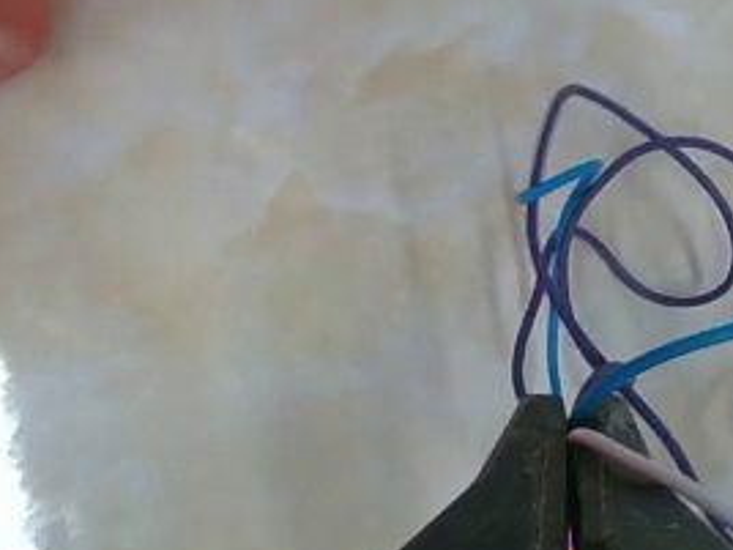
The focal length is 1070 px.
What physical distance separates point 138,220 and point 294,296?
3.2 centimetres

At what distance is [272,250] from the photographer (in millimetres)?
206

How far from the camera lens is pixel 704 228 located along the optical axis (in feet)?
0.655

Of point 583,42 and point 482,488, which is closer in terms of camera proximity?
point 482,488

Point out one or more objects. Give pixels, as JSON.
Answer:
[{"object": "pale pink-white wire", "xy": [701, 499]}]

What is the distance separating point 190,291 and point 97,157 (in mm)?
30

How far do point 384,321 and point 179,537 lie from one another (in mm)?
55

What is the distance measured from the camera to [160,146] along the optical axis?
0.207 m

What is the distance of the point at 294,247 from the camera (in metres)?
0.206

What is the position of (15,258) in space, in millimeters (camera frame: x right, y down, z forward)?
(-63, -3, 210)

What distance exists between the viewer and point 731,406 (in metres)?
0.200

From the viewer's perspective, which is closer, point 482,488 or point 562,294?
point 482,488

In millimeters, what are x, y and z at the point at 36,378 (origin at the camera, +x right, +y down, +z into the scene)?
(-59, 19, 210)

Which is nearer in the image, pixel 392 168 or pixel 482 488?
pixel 482 488

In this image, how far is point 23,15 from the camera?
18.0 centimetres

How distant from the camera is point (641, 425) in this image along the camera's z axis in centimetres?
20.1

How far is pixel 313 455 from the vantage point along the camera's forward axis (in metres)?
0.206

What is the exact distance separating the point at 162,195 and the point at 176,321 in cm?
2.3
